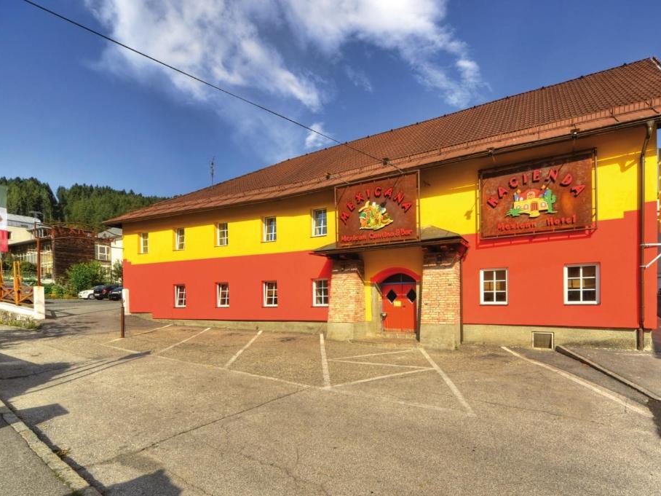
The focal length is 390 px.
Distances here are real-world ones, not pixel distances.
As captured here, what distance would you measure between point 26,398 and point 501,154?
13483 millimetres

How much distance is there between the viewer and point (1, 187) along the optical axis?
69.4 ft

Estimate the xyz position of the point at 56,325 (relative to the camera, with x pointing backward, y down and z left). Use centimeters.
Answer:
(-1865, 361, 1265)

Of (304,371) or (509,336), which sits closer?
(304,371)

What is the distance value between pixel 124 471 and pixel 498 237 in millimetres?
11110

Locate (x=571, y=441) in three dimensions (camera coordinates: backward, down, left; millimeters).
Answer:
(-5281, 2684, -3340)

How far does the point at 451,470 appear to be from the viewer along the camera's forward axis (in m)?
4.56

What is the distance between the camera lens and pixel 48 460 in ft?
16.4

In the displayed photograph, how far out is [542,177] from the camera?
11.4 meters

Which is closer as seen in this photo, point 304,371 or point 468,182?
point 304,371

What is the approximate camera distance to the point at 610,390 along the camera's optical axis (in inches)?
294

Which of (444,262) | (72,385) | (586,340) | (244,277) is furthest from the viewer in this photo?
(244,277)

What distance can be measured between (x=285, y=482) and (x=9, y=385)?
325 inches

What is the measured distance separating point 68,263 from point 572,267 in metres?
52.9

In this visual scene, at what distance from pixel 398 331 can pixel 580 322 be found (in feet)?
19.2

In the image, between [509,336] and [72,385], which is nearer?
[72,385]

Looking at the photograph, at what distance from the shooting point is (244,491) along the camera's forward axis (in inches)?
166

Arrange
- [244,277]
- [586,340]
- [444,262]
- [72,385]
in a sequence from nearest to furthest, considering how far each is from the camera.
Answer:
[72,385] → [586,340] → [444,262] → [244,277]

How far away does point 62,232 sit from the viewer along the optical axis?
45800 millimetres

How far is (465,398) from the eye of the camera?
7.28 meters

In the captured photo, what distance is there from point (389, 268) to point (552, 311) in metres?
5.51

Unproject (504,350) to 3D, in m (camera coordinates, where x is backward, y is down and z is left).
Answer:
(-11.36, 3.04, -5.15)

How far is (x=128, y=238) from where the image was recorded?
23.4 metres
